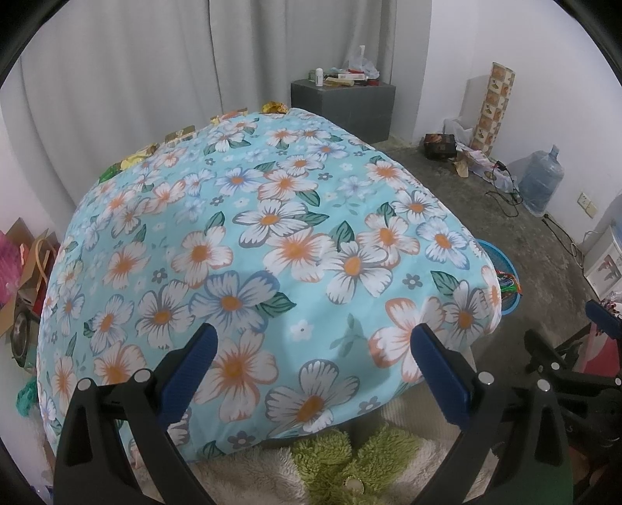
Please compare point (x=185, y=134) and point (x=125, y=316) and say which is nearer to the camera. point (x=125, y=316)
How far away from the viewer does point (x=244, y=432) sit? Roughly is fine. about 0.12 meters
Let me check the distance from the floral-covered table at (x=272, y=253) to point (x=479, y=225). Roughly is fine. about 1.12 meters
